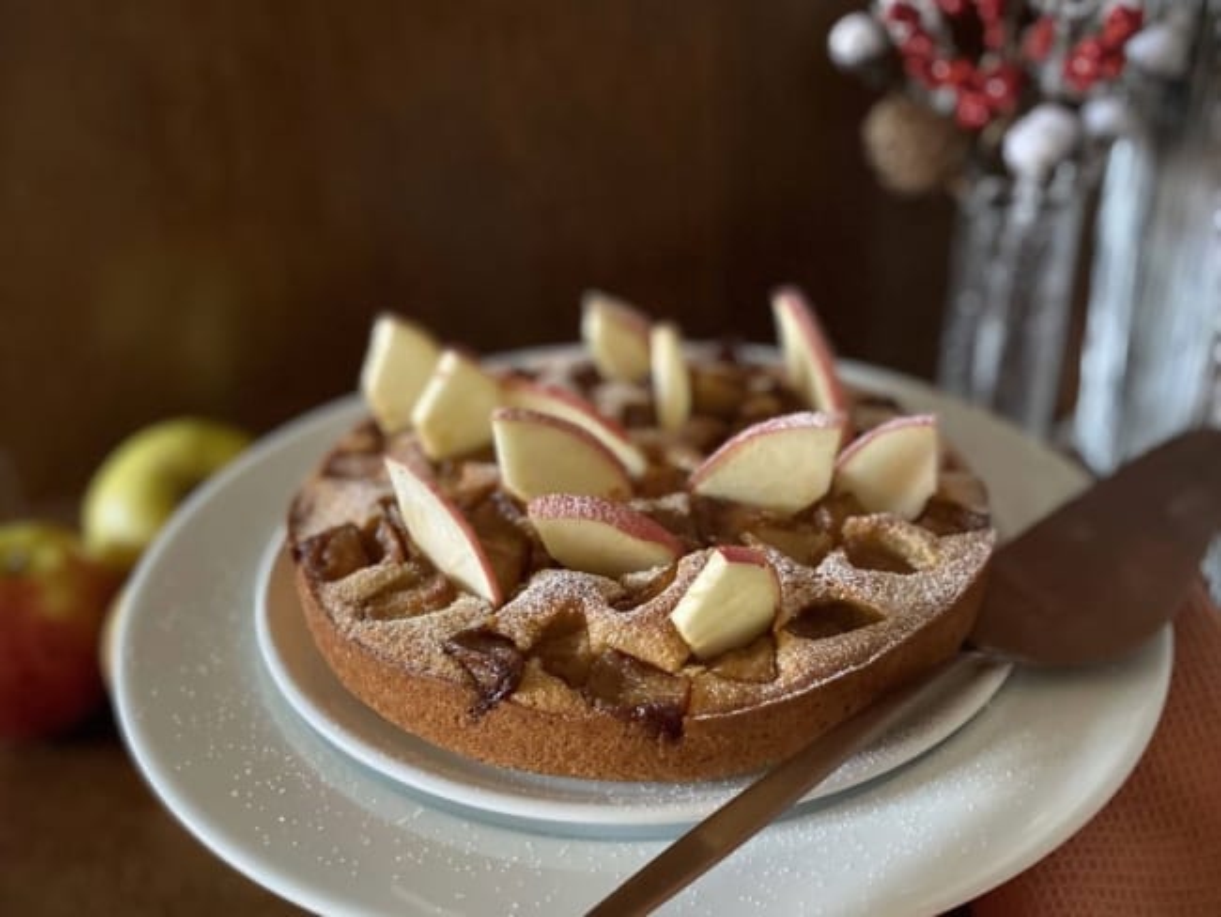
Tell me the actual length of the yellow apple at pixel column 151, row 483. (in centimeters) around 8cm
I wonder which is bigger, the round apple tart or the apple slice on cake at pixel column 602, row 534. I think the round apple tart.
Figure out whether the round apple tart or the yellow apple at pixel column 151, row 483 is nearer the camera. The round apple tart sits closer.
